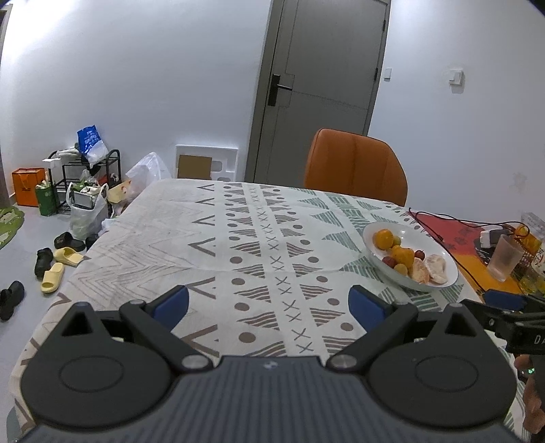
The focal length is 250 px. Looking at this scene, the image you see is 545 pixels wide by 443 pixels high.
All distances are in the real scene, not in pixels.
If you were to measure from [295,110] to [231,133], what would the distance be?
1.629 feet

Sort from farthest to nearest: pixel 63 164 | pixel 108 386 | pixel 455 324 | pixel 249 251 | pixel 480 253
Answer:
1. pixel 63 164
2. pixel 480 253
3. pixel 249 251
4. pixel 455 324
5. pixel 108 386

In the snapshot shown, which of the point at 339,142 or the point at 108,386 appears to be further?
the point at 339,142

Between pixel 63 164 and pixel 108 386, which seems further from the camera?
pixel 63 164

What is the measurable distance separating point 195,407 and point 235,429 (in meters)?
0.010

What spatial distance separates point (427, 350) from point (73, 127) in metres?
2.326

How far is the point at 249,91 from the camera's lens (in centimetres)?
160.3

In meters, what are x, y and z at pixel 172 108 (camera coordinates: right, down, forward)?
(-0.698, -0.855, 1.581)

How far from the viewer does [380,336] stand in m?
0.070

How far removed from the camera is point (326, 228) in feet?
1.645

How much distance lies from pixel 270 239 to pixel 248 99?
151.7 cm

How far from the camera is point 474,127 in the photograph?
810 millimetres

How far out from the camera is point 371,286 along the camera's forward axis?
367mm

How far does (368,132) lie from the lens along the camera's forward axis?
1827 mm

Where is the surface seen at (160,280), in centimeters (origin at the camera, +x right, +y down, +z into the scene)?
(-14.6, 7.1, 31.2)

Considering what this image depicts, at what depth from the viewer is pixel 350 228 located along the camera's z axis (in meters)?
0.527

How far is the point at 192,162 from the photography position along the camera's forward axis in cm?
175.4
